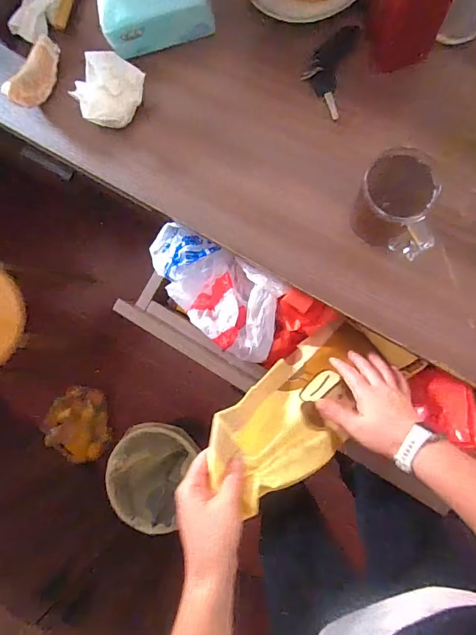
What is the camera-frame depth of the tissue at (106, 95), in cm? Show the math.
Edge pixels: (116, 54), (88, 121)
Real size across the line of sight ~ 9.8 cm
Size in pixels = sqrt((116 - 88)**2 + (121 - 54)**2) = 73 px
Focal length ~ 390 px
Depth = focal length * real size / size in pixels = 390 * 9.8 / 73 = 52.4 cm
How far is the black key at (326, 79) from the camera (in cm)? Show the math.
Edge pixels: (357, 24), (333, 121)
Real size across the line of sight ~ 12.6 cm
Size in pixels = sqrt((357 - 333)**2 + (121 - 24)**2) = 100 px
Depth = focal length * real size / size in pixels = 390 * 12.6 / 100 = 49.1 cm
